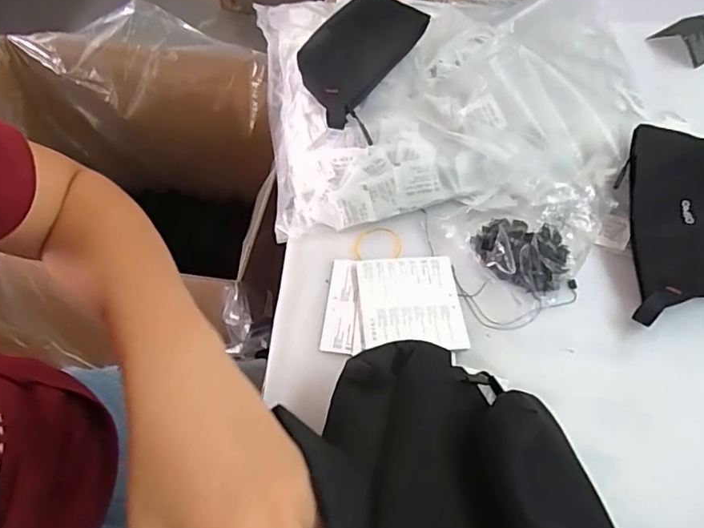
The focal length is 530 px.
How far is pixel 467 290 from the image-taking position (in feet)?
1.682

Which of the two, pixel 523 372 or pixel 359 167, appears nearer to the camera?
pixel 523 372

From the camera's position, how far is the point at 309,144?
566 millimetres

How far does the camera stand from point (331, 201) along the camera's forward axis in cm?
53.7

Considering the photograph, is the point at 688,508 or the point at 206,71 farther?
the point at 206,71

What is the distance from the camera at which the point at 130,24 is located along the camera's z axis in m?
0.947

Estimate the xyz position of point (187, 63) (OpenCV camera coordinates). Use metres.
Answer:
(-0.312, -0.379, 0.997)

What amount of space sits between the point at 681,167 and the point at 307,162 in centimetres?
37.9

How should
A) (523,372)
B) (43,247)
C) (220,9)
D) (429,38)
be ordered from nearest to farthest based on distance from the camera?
(43,247) < (523,372) < (429,38) < (220,9)

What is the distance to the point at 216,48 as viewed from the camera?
3.257ft

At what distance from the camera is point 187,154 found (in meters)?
1.130

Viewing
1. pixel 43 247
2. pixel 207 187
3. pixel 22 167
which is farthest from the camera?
pixel 207 187

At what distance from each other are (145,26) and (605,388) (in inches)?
37.64

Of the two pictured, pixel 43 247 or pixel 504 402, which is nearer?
pixel 43 247

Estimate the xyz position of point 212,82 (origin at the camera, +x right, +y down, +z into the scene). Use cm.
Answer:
(-26.4, -34.3, 99.7)

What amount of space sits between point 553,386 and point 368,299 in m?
0.176

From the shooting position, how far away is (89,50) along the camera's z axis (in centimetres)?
99.9

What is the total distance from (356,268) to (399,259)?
0.142ft

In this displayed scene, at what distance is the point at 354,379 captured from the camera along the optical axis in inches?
15.19

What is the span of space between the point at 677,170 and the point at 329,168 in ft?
1.155

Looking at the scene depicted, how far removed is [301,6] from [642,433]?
2.042 feet

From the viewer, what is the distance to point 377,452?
37.6 cm

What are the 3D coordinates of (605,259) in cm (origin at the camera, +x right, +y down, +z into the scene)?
(25.5, -0.4, 54.0)
